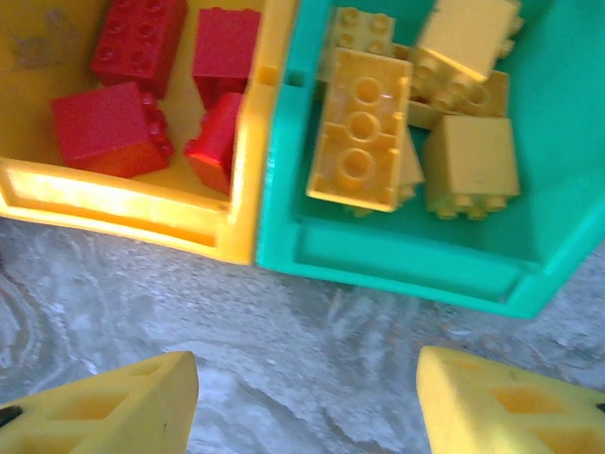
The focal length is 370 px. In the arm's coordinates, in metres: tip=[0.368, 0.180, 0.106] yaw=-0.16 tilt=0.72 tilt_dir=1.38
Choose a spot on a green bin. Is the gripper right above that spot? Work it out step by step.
Green bin: pixel (397, 260)
Where the gripper would land: (304, 352)
Error right in the image ≈ 0.038 m
Error up in the image ≈ 0.035 m
Image right, in the arm's axes = (cos(yaw), sin(yaw)) = (cos(-0.16), sin(-0.16)) = (0.987, -0.159)
Image up, in the arm's axes = (-sin(yaw), cos(yaw)) = (0.159, 0.987)
Move = error right × image right + error up × image up = 0.038 × (0.987, -0.159) + 0.035 × (0.159, 0.987) = (0.043, 0.029) m
New position = tip + move = (0.368, 0.180) + (0.043, 0.029) = (0.411, 0.209) m
Length of the move = √(0.043² + 0.029²) = 0.052 m
Lined up (within 0.02 m)? 0.052 ≥ 0.02, so no
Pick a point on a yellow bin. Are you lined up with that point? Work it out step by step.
Yellow bin: pixel (124, 202)
Where the gripper would land: (304, 352)
Error right in the image ≈ -0.072 m
Error up in the image ≈ 0.060 m
Image right, in the arm's axes = (cos(yaw), sin(yaw)) = (cos(-0.16), sin(-0.16)) = (0.987, -0.159)
Image up, in the arm's axes = (-sin(yaw), cos(yaw)) = (0.159, 0.987)
Move = error right × image right + error up × image up = -0.072 × (0.987, -0.159) + 0.060 × (0.159, 0.987) = (-0.062, 0.071) m
New position = tip + move = (0.368, 0.180) + (-0.062, 0.071) = (0.306, 0.251) m
Length of the move = √((-0.062)² + 0.071²) = 0.094 m
Lined up (within 0.02 m)? 0.094 ≥ 0.02, so no
